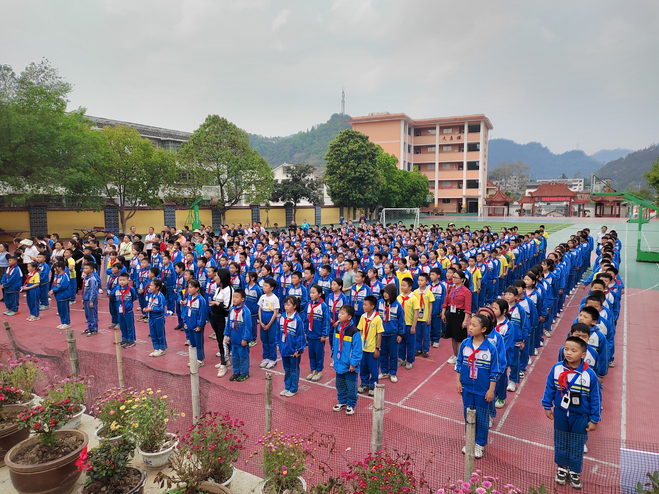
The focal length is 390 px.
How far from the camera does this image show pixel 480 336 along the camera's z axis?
4406 mm

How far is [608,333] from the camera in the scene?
5.78 m

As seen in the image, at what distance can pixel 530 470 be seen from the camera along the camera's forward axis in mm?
4191

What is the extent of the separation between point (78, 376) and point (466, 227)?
18253 mm

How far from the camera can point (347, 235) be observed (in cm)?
1656

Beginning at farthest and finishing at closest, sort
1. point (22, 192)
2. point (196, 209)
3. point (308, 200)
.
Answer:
point (308, 200) → point (196, 209) → point (22, 192)

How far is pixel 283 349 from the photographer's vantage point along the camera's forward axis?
19.0ft

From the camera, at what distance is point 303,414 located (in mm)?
5195

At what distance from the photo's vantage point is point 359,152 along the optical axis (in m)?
32.7

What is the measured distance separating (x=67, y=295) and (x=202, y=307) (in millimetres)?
4333

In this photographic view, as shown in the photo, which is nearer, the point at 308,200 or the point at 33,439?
the point at 33,439

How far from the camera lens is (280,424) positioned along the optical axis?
16.3ft

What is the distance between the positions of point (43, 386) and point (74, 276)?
5.58 meters

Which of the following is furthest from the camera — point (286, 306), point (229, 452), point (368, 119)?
point (368, 119)

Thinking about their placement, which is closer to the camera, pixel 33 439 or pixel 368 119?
pixel 33 439

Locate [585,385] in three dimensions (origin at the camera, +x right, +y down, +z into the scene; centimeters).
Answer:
(247, 134, 379)

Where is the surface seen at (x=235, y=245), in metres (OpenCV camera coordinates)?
(-2.80, -0.03, 11.73)

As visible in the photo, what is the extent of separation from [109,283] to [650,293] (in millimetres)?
15680

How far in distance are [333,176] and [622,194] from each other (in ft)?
67.3

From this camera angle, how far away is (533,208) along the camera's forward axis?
180ft

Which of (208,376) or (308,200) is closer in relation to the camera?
(208,376)

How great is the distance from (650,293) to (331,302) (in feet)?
38.9

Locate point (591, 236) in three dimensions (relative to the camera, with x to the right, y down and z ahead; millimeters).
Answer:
(11190, -429, 16766)
